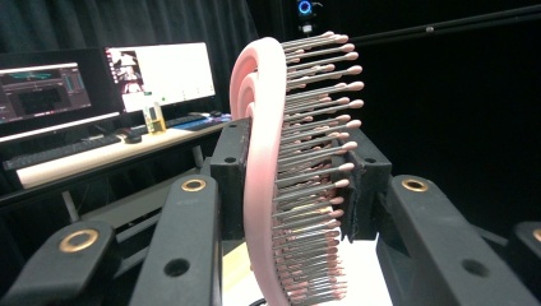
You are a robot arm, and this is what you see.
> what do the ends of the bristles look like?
Each bristle ends in a small rounded pink tip.
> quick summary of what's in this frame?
A gripper holds a pink hairbrush with metal bristles over a white surface, with a desk, two monitors and black curtains behind.
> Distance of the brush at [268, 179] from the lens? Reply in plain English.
In camera coordinates, the brush at [268, 179] has a depth of 0.3 feet.
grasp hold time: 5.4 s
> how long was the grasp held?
5.4 s
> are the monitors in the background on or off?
Both monitors are on.
